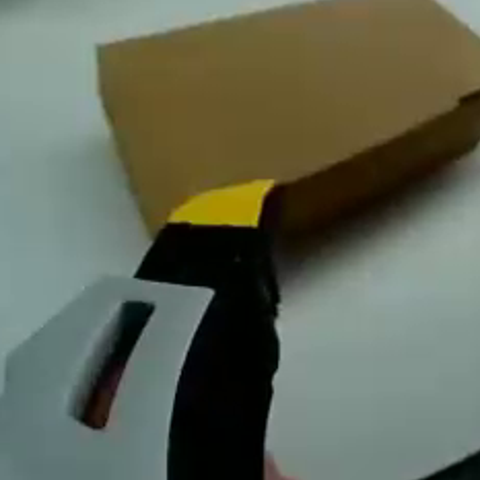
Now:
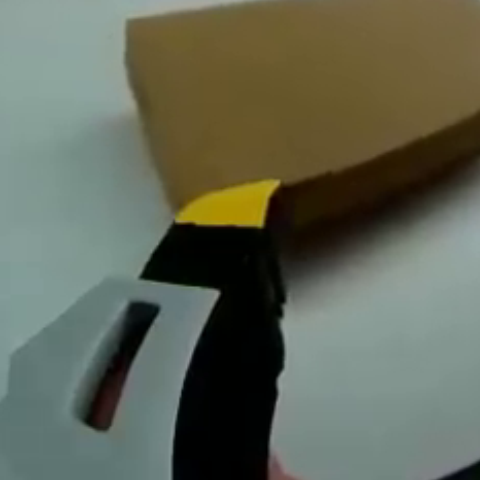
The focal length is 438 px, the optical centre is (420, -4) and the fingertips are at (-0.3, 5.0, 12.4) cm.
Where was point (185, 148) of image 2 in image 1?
[156, 164]
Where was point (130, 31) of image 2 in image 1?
[101, 56]
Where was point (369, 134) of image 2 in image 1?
[331, 142]
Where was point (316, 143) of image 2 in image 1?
[278, 152]
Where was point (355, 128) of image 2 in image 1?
[317, 137]
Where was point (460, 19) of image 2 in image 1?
[421, 26]
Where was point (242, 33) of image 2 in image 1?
[207, 52]
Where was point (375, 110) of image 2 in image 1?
[337, 119]
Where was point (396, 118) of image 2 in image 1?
[359, 125]
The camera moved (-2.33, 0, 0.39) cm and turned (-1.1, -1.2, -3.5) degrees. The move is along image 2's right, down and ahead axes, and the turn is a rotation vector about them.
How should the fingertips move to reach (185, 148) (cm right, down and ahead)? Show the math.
In image 1: (156, 164)
Lens distortion: too large to triangulate
Depth ≈ 19.1 cm
Right of the camera ≈ -12.1 cm
Down from the camera ≈ 7.8 cm
Offset = (right, down, depth) − fingertips = (-12.1, 7.8, 19.1) − (-0.3, 5.0, 12.4) = (-11.8, 2.8, 6.7) cm
Between the fingers? no
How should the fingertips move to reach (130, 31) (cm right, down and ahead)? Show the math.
In image 1: (101, 56)
Lens distortion: too large to triangulate
Depth ≈ 23.9 cm
Right of the camera ≈ -18.9 cm
Down from the camera ≈ 2.3 cm
Offset = (right, down, depth) − fingertips = (-18.9, 2.3, 23.9) − (-0.3, 5.0, 12.4) = (-18.6, -2.7, 11.5) cm
Between the fingers? no
